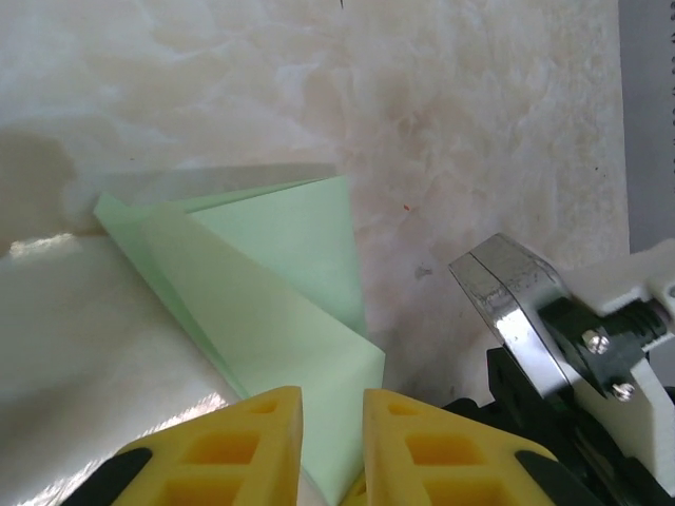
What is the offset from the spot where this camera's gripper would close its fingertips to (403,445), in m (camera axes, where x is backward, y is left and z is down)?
(0.027, -0.011, -0.004)

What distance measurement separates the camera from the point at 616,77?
0.447 m

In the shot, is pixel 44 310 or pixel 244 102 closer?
pixel 44 310

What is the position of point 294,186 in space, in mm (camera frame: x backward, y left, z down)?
(-144, 12, -24)

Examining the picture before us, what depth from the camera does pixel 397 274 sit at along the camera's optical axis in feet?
0.606

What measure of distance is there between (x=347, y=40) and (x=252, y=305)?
108 mm

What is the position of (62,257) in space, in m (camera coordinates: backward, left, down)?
(-0.097, 0.063, 0.000)

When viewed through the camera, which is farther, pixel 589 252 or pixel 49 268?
pixel 589 252

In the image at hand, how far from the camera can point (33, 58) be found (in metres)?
0.092

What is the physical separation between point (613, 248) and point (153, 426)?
49.1 centimetres

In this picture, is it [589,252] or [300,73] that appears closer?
[300,73]

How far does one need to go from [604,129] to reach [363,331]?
0.398 metres

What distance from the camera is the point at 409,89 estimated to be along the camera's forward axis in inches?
7.42

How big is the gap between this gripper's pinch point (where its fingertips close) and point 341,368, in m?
0.066

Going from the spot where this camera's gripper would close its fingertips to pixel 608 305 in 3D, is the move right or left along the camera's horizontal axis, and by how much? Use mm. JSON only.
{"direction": "right", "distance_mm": 77}

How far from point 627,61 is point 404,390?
1.739 ft

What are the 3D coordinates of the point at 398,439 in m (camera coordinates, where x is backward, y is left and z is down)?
(-0.068, -0.011, 0.030)

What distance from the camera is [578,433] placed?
13.5 cm

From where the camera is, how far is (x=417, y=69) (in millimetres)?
192

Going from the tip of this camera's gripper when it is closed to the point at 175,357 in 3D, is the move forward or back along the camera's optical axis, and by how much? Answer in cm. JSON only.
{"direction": "forward", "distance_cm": 2.2}

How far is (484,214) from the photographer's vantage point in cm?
24.1

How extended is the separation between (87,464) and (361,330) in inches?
3.99

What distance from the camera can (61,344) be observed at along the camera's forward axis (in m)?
0.097

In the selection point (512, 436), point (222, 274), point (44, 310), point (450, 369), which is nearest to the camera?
point (512, 436)

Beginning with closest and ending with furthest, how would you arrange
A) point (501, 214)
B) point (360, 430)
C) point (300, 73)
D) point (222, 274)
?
point (222, 274)
point (300, 73)
point (360, 430)
point (501, 214)

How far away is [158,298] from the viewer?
0.113 m

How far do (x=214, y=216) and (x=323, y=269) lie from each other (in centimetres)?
4.7
